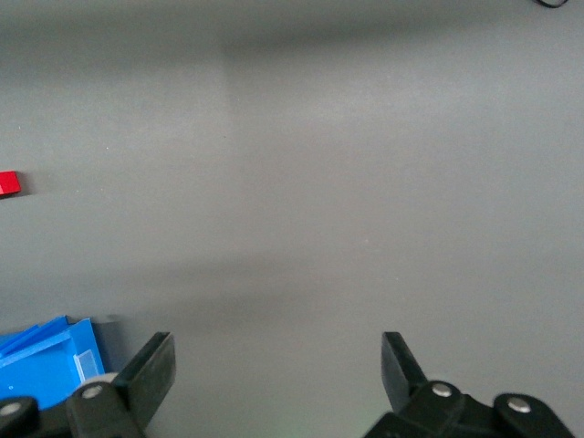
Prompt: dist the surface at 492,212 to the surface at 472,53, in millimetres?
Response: I get 250 mm.

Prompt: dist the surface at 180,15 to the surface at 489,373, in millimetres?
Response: I get 795 mm.

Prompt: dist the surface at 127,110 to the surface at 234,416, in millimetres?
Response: I get 579 mm.

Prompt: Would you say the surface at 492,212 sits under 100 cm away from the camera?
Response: Yes

